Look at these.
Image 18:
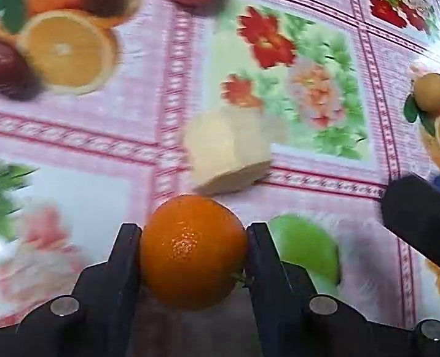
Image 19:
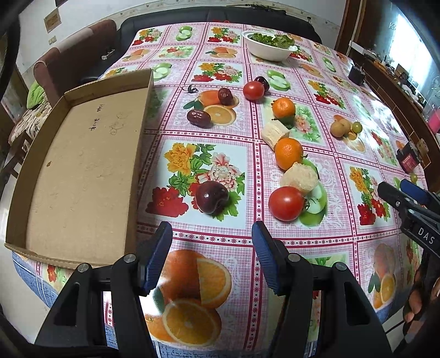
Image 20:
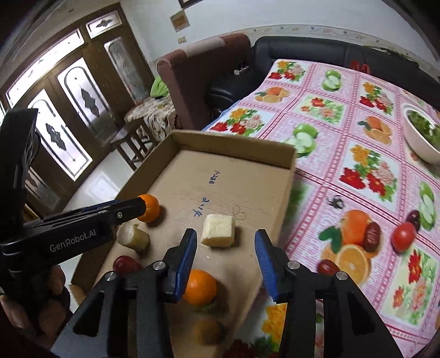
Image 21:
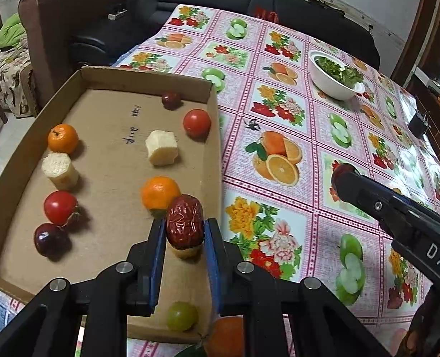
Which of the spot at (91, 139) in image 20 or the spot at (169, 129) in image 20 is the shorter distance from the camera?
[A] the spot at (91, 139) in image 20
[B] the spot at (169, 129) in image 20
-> [B]
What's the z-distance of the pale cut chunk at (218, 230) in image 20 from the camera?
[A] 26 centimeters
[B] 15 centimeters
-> [B]
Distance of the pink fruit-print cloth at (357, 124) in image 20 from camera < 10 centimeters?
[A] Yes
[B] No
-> [B]
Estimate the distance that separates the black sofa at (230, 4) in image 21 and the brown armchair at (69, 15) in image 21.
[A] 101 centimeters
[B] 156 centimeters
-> [A]
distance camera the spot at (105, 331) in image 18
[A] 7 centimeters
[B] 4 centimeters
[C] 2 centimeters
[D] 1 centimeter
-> [A]
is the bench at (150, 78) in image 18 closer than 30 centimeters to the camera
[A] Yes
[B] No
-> [A]
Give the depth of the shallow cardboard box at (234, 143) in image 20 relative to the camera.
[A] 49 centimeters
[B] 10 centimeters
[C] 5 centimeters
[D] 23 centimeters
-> [D]
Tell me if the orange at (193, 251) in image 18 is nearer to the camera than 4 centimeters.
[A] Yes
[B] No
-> [B]
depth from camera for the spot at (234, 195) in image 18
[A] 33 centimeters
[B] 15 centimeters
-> [B]
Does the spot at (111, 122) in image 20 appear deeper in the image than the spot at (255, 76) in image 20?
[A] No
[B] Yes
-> [B]
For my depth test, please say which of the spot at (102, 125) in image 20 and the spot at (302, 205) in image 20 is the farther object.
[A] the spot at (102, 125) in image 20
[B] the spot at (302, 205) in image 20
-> [A]
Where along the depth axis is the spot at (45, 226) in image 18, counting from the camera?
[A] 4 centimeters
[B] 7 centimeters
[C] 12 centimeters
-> [C]
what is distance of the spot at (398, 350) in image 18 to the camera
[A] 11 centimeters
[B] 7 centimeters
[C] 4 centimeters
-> [B]
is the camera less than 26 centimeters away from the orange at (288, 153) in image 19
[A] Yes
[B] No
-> [A]
